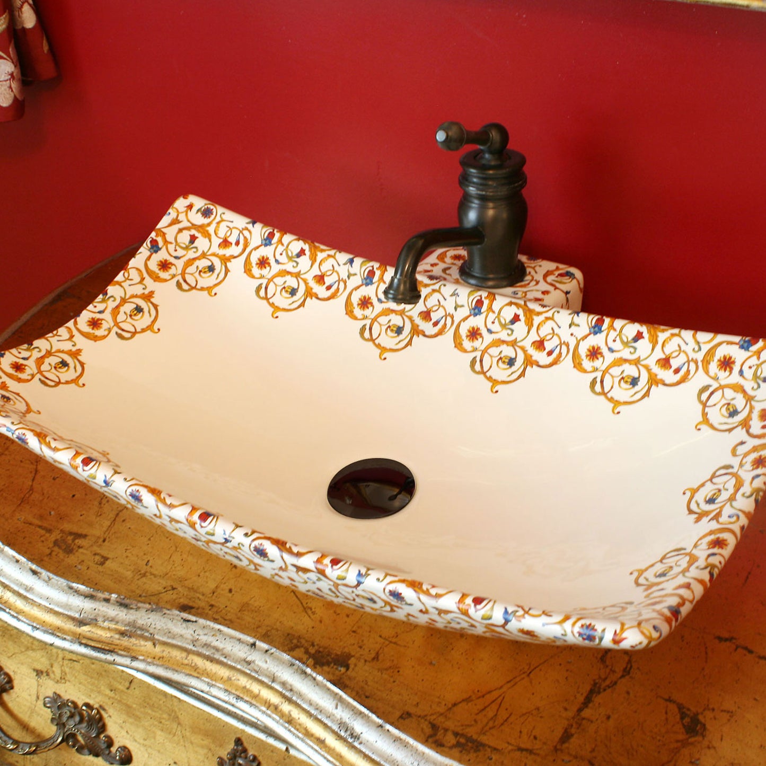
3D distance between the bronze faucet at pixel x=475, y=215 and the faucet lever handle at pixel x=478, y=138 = 83 millimeters
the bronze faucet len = 164 millimeters
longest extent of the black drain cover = 73 millimeters
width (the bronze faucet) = 59 millimeters
